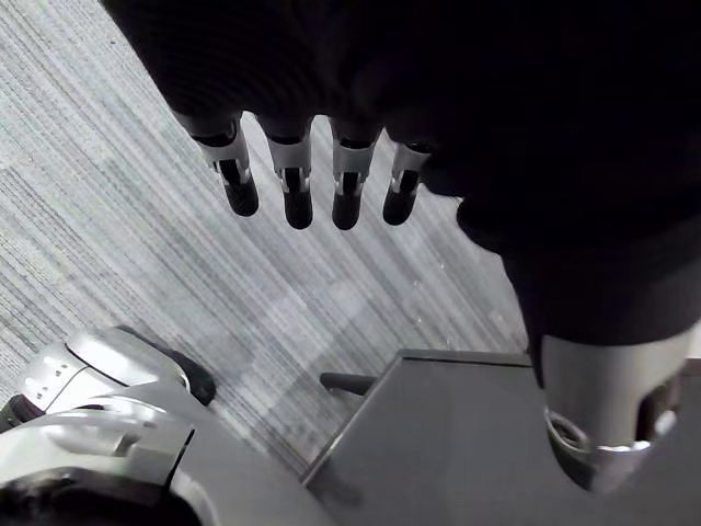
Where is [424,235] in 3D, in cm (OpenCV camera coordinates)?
(16.9, -10.3, 87.3)

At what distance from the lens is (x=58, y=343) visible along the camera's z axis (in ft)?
1.595

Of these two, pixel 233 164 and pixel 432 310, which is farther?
pixel 432 310

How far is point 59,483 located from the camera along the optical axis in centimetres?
13.6

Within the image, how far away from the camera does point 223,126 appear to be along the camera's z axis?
96mm

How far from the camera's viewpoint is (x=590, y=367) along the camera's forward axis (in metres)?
0.065

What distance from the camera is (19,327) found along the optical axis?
1.545 feet

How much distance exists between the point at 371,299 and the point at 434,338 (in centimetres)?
21.0

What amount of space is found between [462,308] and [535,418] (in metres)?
0.663

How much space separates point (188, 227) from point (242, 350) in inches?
9.62

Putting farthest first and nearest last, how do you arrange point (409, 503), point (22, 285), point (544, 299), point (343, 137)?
point (22, 285)
point (409, 503)
point (343, 137)
point (544, 299)

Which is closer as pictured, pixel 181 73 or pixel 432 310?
pixel 181 73

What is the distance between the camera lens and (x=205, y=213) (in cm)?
61.1

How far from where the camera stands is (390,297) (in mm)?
797

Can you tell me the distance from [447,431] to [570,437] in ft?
0.845

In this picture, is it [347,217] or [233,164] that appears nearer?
[233,164]

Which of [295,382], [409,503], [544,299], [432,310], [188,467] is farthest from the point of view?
[432,310]

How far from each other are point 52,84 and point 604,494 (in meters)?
0.835

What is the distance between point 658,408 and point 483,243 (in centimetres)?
4.8

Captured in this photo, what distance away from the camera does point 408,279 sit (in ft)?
2.718

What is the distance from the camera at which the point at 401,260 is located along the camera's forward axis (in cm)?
82.5

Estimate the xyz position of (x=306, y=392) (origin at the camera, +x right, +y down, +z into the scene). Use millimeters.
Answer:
(-110, 241, 670)

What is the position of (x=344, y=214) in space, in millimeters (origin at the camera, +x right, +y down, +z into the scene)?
(-8, -30, 166)
